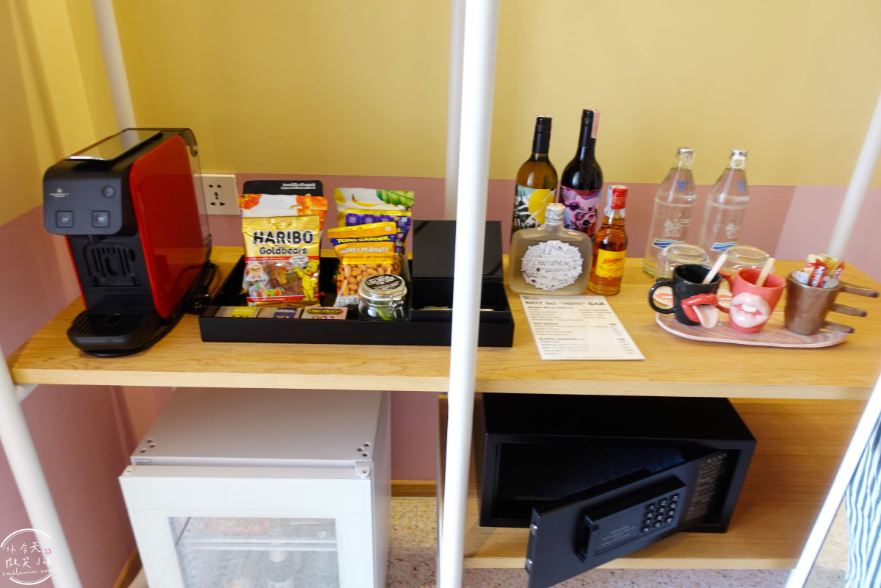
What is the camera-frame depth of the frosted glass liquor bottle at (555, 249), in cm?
103.0
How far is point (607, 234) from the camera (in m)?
1.000
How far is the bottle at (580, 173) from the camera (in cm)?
106.5
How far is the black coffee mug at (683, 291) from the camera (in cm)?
93.1
